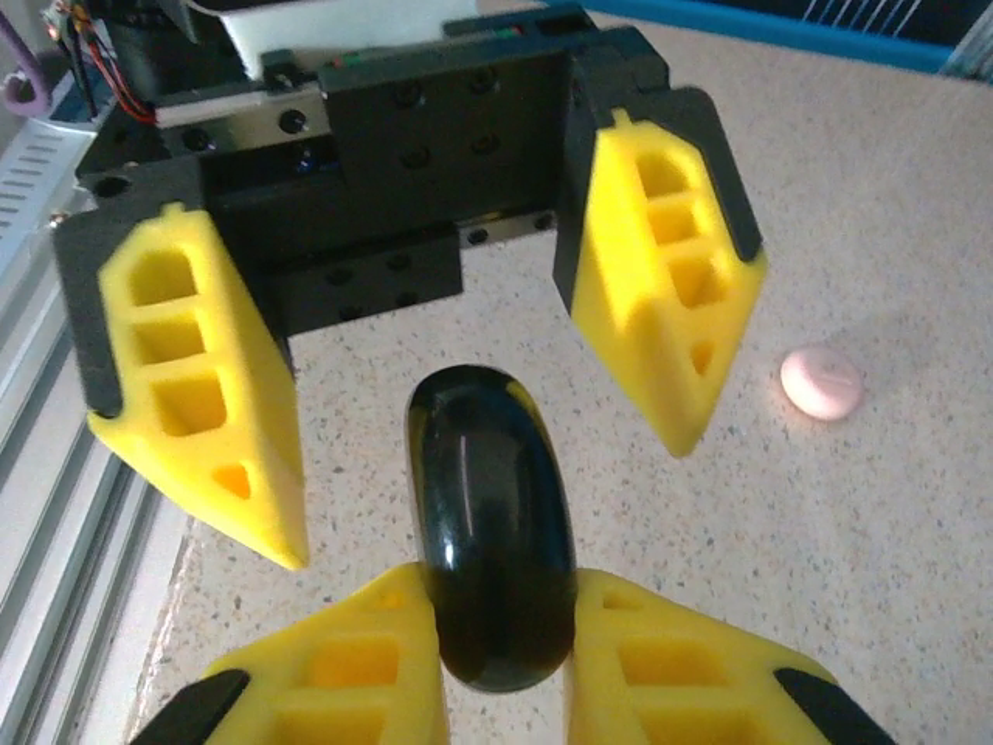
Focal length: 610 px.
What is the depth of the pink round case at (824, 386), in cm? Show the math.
Real size ≈ 4.8 cm
Edge pixels: (797, 348), (846, 416)
Size in pixels = sqrt((846 - 797)^2 + (416 - 348)^2) = 84 px
Distance from the camera = focal length * real size / size in pixels = 610 * 4.8 / 84 = 34.9 cm
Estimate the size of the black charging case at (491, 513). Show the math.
Real size ≈ 4.5 cm
Edge pixels: (467, 365), (521, 690)
Size in pixels = sqrt((521 - 467)^2 + (690 - 365)^2) = 329 px
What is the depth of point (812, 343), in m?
0.40
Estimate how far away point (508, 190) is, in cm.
14.8
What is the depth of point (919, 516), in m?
0.34
